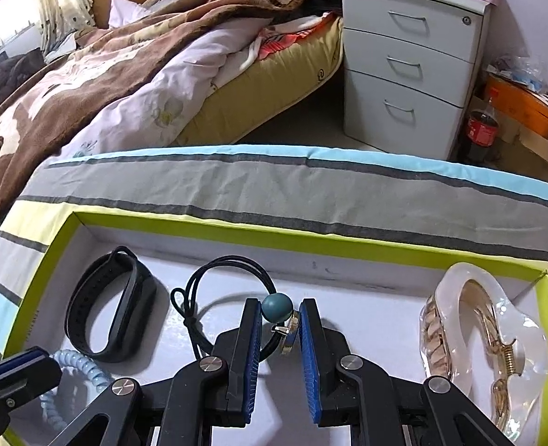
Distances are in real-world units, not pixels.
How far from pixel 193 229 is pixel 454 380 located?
0.424 ft

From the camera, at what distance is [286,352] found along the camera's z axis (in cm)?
11.8

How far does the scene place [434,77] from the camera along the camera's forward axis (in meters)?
0.60

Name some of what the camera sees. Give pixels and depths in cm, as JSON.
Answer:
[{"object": "bed", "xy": [102, 77], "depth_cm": 60.7}, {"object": "teal bead", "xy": [277, 308], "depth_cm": 11.9}, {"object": "shallow tray", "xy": [46, 268], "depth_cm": 13.5}]

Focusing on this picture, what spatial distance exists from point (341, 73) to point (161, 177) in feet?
2.69

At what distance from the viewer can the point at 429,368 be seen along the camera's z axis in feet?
0.34

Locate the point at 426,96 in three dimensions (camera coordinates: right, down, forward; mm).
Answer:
(420, -355, 660)

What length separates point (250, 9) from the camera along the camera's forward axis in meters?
0.59

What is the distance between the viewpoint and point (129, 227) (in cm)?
14.9

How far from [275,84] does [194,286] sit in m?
0.65

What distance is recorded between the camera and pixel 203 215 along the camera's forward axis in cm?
17.8

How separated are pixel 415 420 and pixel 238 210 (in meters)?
0.15

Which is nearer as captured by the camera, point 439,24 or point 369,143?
point 439,24

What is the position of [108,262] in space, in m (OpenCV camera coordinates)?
(-0.094, 0.022, 0.143)

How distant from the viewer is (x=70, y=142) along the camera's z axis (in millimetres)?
404

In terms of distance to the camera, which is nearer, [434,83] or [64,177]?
[64,177]

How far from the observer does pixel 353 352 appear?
0.12 metres

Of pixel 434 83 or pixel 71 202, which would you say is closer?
pixel 71 202
